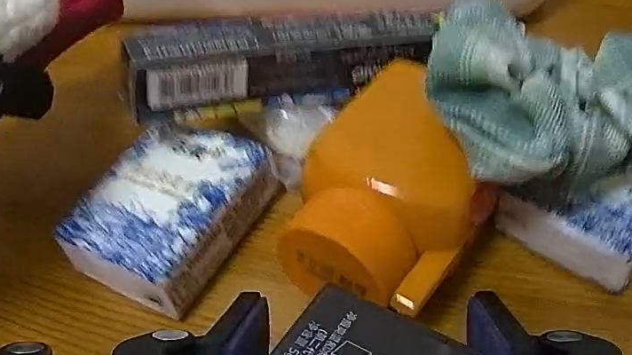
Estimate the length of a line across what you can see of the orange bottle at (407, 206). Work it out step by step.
True size ~ 5.1 cm
Opposite edges: (312, 145), (466, 245)
Apparent size = sqrt((466 - 312)**2 + (245 - 145)**2) = 184 px
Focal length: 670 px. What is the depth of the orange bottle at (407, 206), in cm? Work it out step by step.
Depth = focal length * true size / apparent size = 670 * 5.1 / 184 = 18.6 cm
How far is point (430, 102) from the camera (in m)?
0.183
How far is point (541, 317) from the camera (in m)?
0.189
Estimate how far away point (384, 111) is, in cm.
19.9
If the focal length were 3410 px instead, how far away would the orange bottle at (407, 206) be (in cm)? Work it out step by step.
Depth = focal length * true size / apparent size = 3410 * 5.1 / 184 = 94.5 cm
